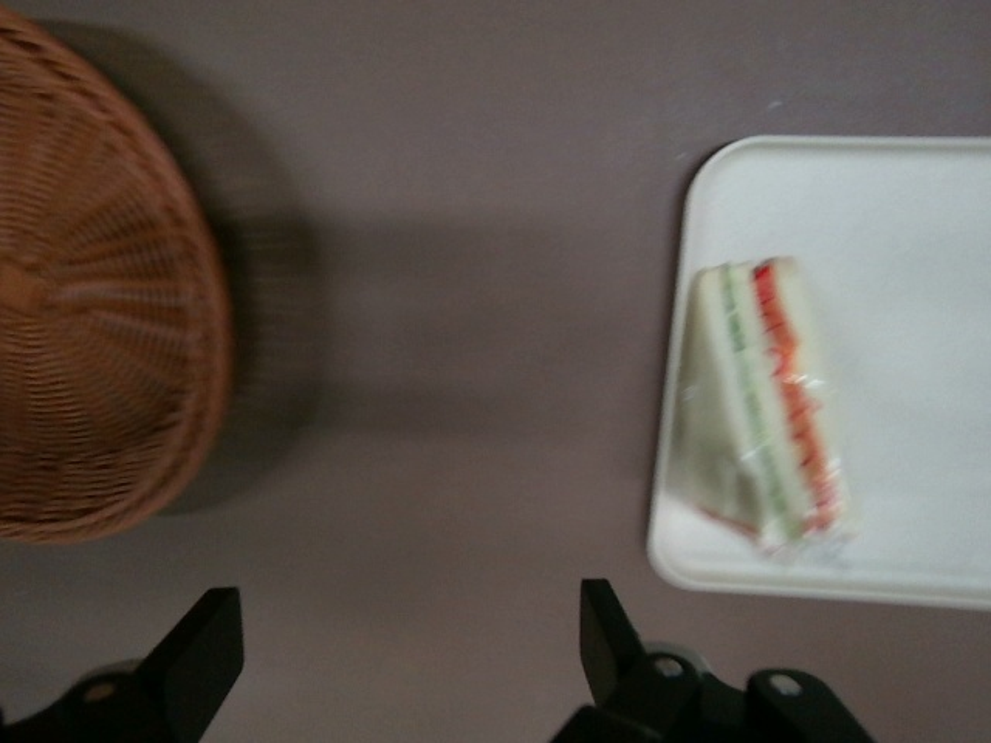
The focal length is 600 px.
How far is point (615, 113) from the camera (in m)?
0.307
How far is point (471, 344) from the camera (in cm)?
35.3
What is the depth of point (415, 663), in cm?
43.3
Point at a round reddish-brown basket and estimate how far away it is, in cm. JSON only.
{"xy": [93, 310], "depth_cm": 35.0}
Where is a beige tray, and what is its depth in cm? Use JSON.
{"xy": [914, 231], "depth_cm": 31.1}
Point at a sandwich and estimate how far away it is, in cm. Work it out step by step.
Location: (767, 406)
Opposite edges: (674, 424), (823, 395)
Apparent size = sqrt((823 - 674)**2 + (424 - 395)**2) = 152 px
Real size ~ 8.0 cm
Depth = focal length * real size / apparent size = 600 * 8.0 / 152 = 31.6 cm
